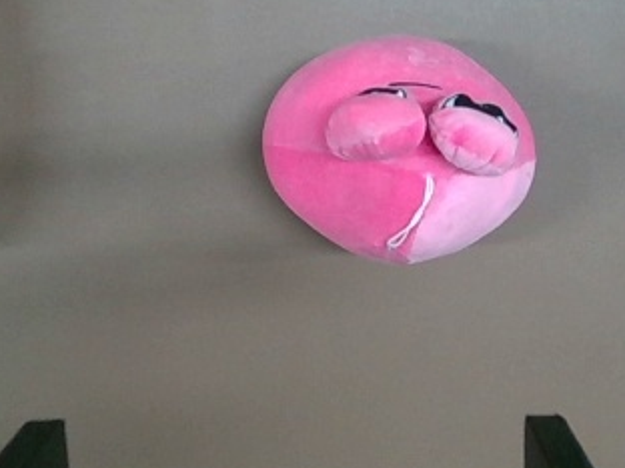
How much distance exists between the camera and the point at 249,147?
2.001ft

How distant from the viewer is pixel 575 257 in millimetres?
617

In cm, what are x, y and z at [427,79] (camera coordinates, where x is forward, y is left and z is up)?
(47.8, -7.3, 9.8)

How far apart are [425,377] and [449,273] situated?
0.299 feet

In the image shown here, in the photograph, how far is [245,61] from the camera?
592 mm

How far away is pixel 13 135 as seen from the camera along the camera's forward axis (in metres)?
0.618

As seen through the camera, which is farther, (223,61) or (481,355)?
(481,355)

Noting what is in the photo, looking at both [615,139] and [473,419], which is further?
[473,419]

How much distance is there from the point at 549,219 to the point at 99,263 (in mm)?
364

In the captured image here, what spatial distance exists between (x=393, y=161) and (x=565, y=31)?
0.216 m

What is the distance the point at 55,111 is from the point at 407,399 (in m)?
0.368

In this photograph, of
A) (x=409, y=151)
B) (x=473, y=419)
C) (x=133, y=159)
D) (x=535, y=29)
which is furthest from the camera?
(x=473, y=419)

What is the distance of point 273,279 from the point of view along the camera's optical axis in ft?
2.090

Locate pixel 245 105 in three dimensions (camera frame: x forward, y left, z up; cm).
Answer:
(60.1, 5.2, 10.1)

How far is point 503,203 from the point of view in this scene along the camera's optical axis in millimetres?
501

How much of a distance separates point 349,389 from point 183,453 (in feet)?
0.500

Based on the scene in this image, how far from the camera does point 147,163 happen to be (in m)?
0.618

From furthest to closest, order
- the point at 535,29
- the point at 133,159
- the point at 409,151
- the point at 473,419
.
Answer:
1. the point at 473,419
2. the point at 133,159
3. the point at 535,29
4. the point at 409,151

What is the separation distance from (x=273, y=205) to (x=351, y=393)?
17.2 centimetres

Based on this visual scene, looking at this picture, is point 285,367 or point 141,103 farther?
point 285,367

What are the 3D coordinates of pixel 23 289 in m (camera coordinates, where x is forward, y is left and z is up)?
(0.651, 0.236, -0.043)

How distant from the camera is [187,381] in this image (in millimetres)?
665

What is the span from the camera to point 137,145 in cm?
61.5
